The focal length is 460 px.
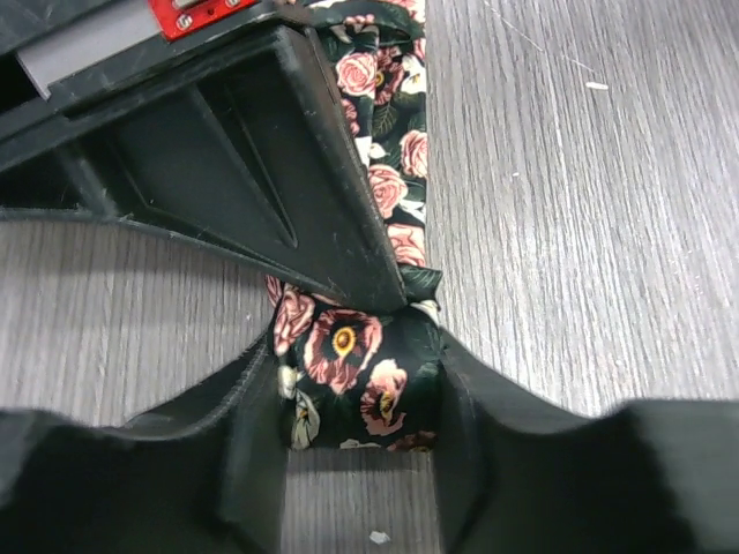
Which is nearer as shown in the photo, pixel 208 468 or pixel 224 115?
pixel 208 468

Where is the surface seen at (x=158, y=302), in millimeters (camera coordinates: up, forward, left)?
(-8, 158, 74)

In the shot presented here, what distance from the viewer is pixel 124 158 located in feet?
0.359

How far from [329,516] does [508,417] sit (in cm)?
9.0

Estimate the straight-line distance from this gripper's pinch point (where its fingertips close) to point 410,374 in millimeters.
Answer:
34

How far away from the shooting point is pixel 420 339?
0.407 ft

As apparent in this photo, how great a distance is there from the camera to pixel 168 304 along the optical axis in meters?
0.158

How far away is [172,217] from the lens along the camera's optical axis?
0.386 ft

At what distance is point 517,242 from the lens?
162 mm

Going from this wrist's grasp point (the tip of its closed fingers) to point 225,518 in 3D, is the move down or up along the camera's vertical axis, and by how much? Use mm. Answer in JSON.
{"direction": "down", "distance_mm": 20}

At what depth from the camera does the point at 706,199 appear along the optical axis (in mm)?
166

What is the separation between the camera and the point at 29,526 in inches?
1.37

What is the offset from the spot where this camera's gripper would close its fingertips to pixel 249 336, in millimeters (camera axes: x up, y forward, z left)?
(-1, 5, 38)

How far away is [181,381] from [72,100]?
93 millimetres

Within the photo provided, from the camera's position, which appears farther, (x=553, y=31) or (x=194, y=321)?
(x=553, y=31)

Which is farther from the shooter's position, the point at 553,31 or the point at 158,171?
the point at 553,31

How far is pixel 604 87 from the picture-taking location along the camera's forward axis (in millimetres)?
179

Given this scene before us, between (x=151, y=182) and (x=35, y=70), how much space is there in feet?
0.105

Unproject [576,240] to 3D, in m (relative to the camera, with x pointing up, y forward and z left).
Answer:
(0.014, 0.162, -0.074)

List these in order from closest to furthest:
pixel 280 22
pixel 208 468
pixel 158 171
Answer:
pixel 208 468
pixel 280 22
pixel 158 171

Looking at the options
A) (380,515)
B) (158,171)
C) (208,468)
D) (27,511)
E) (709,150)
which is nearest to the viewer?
(27,511)

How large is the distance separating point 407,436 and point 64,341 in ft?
0.401

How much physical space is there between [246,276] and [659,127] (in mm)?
167

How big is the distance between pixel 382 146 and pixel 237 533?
11.4 centimetres

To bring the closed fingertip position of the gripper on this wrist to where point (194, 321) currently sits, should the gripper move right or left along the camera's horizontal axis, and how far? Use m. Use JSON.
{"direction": "left", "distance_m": 0.058}

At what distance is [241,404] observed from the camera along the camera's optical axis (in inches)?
3.23

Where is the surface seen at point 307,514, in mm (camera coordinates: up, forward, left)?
(-73, 139, 19)
